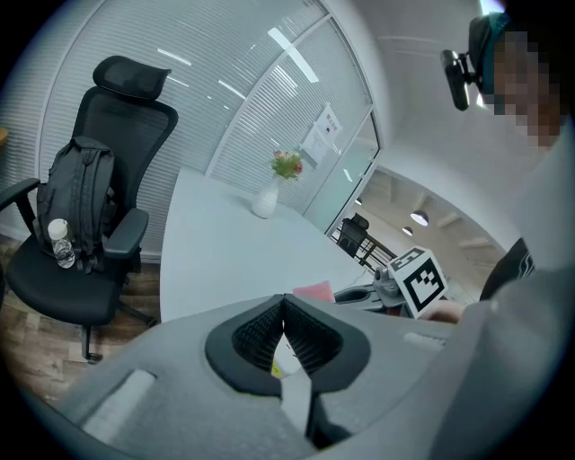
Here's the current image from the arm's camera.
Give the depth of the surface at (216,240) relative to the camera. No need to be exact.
Maybe 0.30 m.

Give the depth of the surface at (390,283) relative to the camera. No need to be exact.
Maybe 0.16 m.

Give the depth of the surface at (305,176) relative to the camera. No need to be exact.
Maybe 1.25 m.

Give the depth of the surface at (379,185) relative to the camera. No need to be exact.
Maybe 4.10 m.

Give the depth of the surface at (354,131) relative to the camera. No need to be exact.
Maybe 1.28 m.

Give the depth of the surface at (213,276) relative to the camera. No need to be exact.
Maybe 0.21 m.

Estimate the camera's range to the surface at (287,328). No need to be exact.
0.09 m, roughly.

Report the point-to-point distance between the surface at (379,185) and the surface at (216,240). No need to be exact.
Estimated: 5.35 m.

